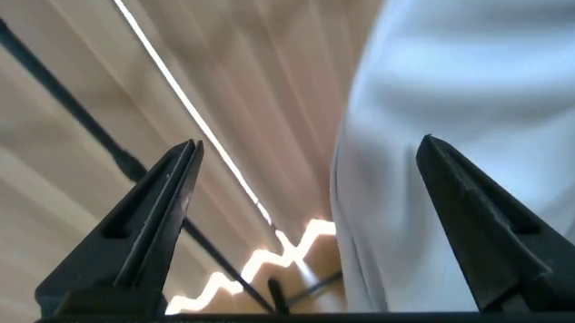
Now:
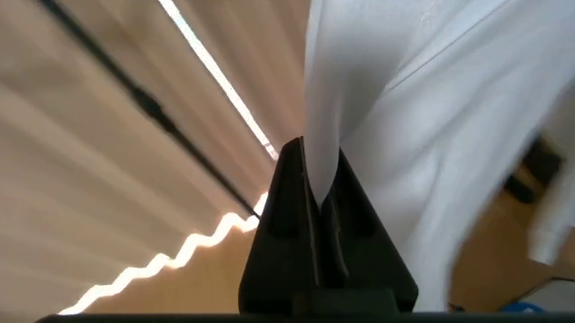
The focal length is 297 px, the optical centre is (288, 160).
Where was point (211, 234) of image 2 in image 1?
[196, 296]
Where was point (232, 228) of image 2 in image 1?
[220, 289]
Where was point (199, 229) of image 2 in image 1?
[184, 291]
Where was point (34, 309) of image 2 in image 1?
out of view
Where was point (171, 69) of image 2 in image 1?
[166, 130]
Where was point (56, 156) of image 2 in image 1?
[42, 210]
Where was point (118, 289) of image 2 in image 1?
out of view
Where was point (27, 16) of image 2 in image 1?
[34, 81]
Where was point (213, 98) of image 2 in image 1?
[206, 158]
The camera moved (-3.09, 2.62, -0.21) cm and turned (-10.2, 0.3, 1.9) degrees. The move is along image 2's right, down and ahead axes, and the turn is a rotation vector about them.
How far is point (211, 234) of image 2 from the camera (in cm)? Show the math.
Same point in image 1: (196, 296)
Lens distortion: small
Without the rotation = (196, 296) rotated by (10.2, -0.3, -1.9) degrees = (204, 239)
Shift in x = 204 - 211 = -7 px, too small to triangulate
Depth ≈ 127.4 cm
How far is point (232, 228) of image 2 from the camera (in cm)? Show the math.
Same point in image 1: (220, 289)
Lens distortion: small
Without the rotation = (220, 289) rotated by (10.2, -0.3, -1.9) degrees = (226, 232)
Shift in x = 226 - 232 = -6 px, too small to triangulate
Depth ≈ 127.2 cm
